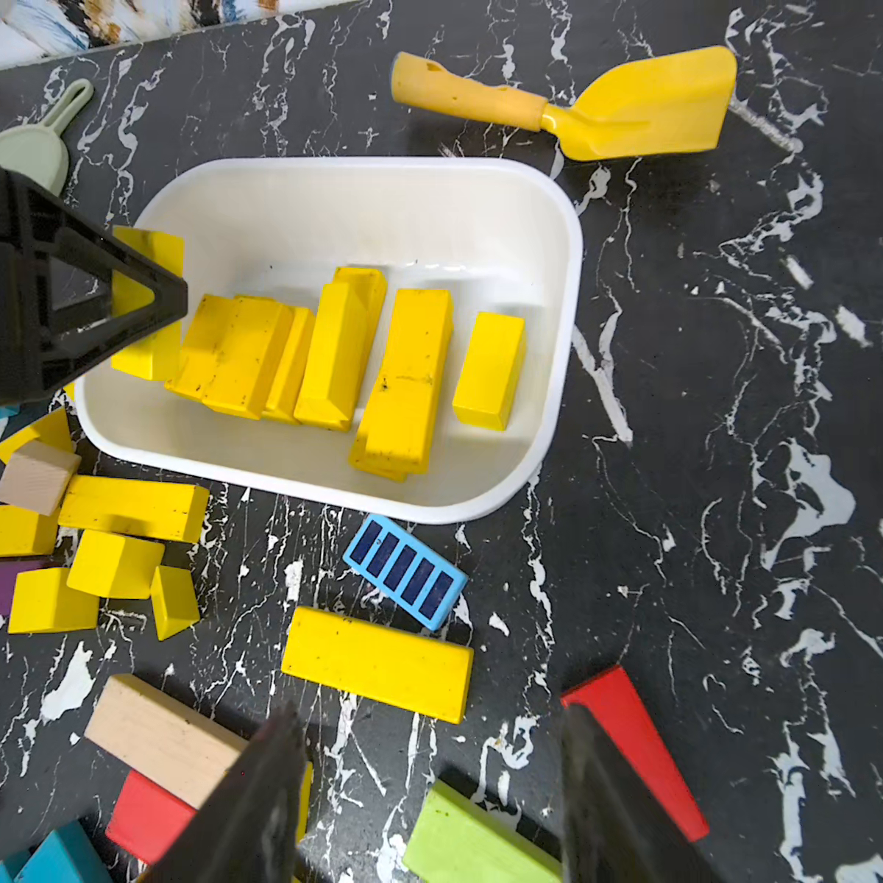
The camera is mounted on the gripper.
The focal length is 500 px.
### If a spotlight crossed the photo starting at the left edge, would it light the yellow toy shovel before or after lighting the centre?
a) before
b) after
b

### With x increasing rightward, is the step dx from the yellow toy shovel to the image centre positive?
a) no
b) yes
a

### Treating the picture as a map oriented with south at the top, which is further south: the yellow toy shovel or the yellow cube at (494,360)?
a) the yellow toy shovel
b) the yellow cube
a

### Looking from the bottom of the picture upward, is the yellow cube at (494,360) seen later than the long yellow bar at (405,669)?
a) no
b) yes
b

